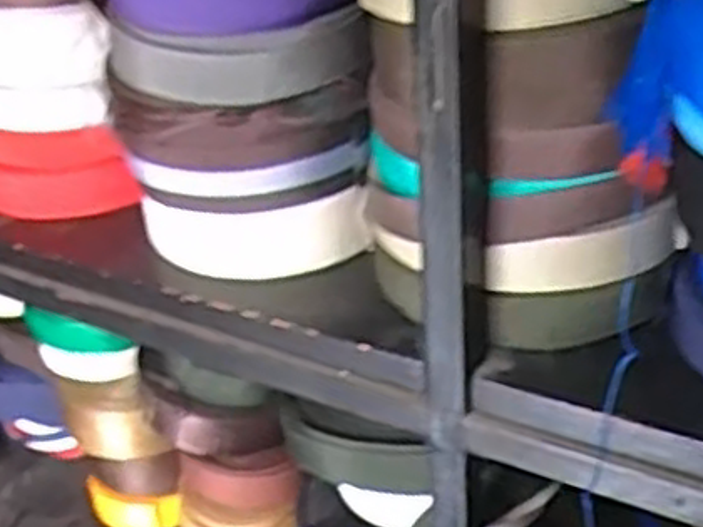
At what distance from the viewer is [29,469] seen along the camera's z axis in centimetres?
81.3

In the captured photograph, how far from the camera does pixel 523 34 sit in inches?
15.63

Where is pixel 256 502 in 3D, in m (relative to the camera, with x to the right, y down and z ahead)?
(-0.058, 0.147, 0.659)

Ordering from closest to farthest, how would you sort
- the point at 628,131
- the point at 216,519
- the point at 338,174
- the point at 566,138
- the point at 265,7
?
the point at 628,131, the point at 566,138, the point at 265,7, the point at 338,174, the point at 216,519

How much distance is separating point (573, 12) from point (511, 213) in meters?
0.086

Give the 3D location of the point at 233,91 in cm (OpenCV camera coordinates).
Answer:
(-5.2, -7.7, 47.9)

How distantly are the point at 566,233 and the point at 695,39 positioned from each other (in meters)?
0.112

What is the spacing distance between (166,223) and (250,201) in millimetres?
58

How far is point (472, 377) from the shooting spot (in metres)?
0.461

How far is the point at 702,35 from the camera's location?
0.346 meters

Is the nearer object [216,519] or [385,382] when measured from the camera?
[385,382]

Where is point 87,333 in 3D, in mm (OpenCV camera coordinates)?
(-167, 44, 683)

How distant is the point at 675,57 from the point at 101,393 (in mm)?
479

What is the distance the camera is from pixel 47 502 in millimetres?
795

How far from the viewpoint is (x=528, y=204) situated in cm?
43.7

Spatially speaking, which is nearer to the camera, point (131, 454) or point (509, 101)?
point (509, 101)

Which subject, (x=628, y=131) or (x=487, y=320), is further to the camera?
(x=487, y=320)

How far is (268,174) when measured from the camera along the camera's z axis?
0.504 metres

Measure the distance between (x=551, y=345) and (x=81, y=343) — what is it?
342 millimetres

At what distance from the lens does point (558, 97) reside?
40.8cm

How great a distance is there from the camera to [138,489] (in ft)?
2.430

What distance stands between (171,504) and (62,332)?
0.440 feet

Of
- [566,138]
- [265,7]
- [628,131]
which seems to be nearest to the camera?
[628,131]
